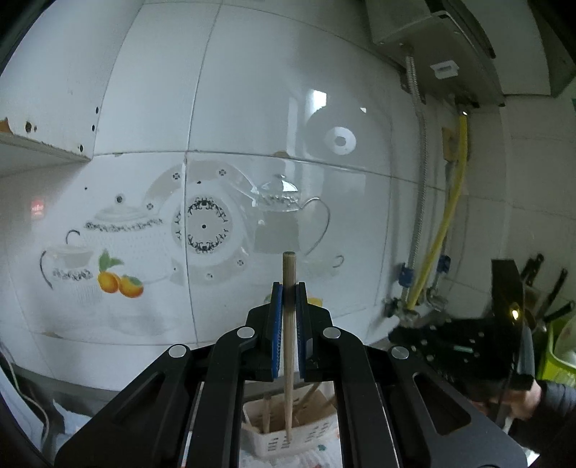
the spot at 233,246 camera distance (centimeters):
27
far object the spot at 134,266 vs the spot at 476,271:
spot at 476,271
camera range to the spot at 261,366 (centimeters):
7
